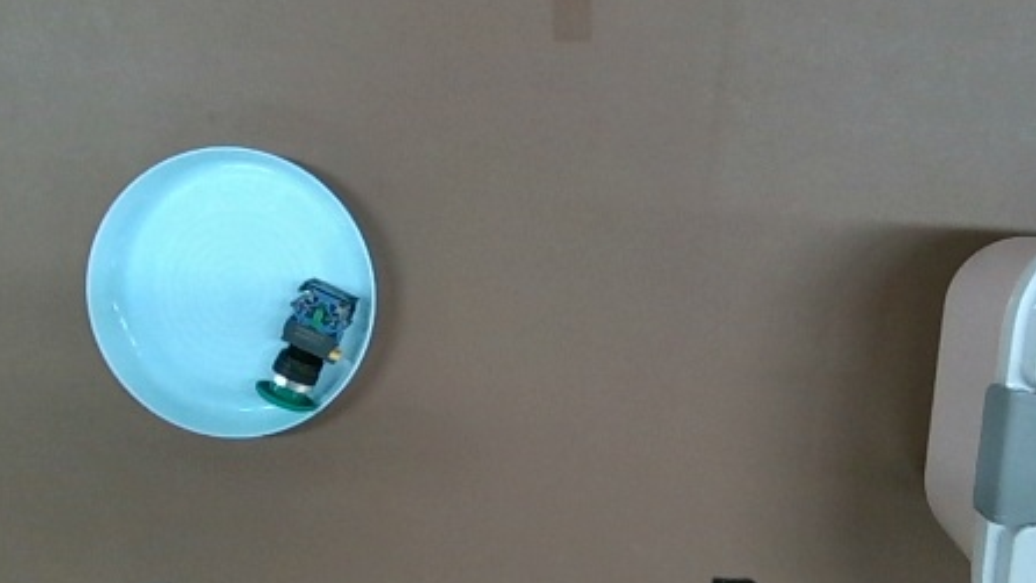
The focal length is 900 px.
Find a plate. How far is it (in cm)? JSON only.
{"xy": [207, 247], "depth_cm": 57.8}
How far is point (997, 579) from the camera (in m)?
0.425
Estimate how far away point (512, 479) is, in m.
0.584
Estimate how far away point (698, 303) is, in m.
0.568
